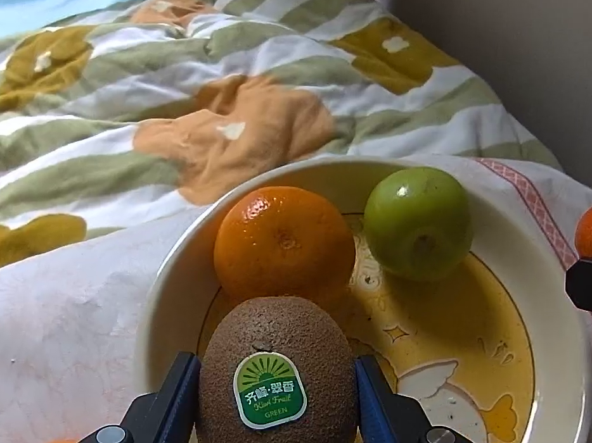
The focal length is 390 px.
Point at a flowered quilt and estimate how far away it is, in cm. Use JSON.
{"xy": [88, 86], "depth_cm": 55.8}
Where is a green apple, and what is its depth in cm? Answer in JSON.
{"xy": [418, 223], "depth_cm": 15.6}
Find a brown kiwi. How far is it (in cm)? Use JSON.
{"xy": [276, 405], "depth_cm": 9.1}
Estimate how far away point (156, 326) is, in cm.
14.7
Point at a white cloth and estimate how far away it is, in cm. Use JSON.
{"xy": [38, 331], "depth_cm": 17.7}
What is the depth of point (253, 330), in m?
0.106
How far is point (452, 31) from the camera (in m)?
0.801
